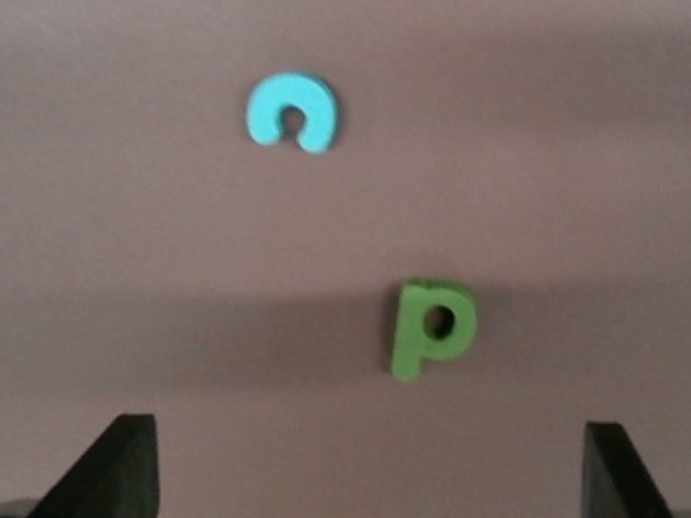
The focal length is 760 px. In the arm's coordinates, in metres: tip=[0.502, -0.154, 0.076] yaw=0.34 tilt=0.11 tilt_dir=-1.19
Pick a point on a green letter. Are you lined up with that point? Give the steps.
Green letter: at (430, 326)
Spot straight below the gripper: (385, 317)
Gap right in the picture: about 0.015 m
Gap up in the picture: about -0.003 m
Picture right, in the arm's axes = (cos(yaw), sin(yaw)) = (cos(0.34), sin(0.34)) = (0.943, 0.333)
Picture up, in the arm's axes = (-sin(yaw), cos(yaw)) = (-0.333, 0.943)
Move = gap right * picture right + gap up * picture up = 0.015 * (0.943, 0.333) + (-0.003) * (-0.333, 0.943) = (0.015, 0.002) m
Target = tip + move = (0.502, -0.154) + (0.015, 0.002) = (0.517, -0.152) m
Distance to move = sqrt(0.015^2 + 0.002^2) = 0.015 m
Lined up (within 0.02 m)? 0.015 < 0.02, so yes
